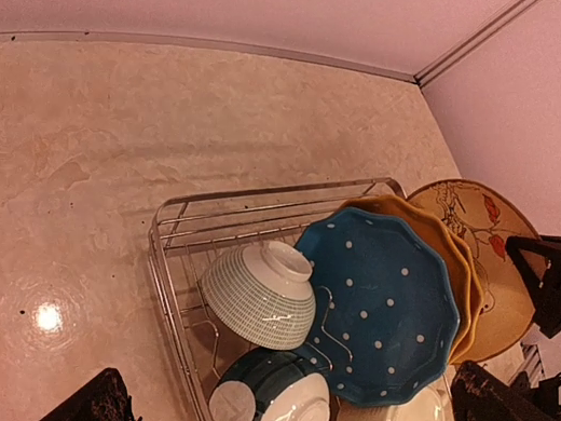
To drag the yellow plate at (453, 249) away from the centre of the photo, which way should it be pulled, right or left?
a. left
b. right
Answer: b
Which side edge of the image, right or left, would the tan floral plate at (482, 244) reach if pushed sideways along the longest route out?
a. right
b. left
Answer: b
